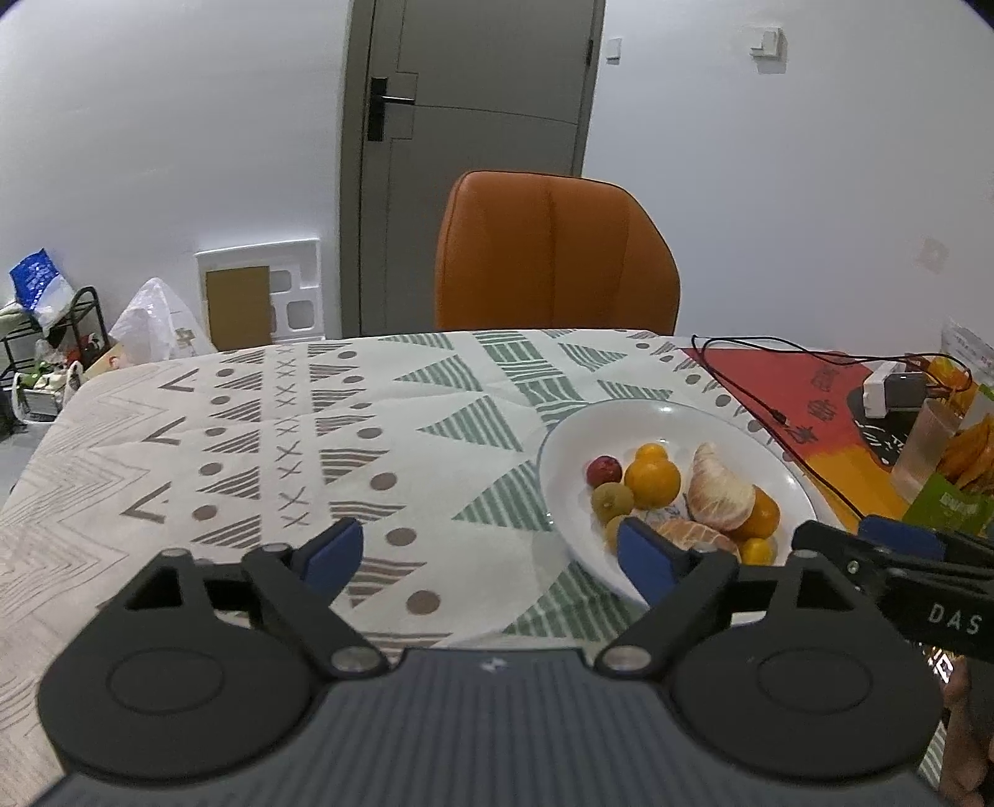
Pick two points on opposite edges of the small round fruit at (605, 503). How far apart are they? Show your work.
Physical size ≈ 2.7 cm
Endpoints: (592, 509), (631, 492)
Size in the image = √((631 - 592)² + (509 - 492)²) = 43 px
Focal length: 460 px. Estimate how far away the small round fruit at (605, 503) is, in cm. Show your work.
Distance from the camera = focal length · physical size / size in the image = 460 · 2.7 / 43 = 28.9 cm
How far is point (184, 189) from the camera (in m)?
1.180
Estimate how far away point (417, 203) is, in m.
1.499
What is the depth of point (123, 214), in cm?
112.5
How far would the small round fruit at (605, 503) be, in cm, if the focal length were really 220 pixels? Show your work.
Distance from the camera = focal length · physical size / size in the image = 220 · 2.7 / 43 = 13.8 cm
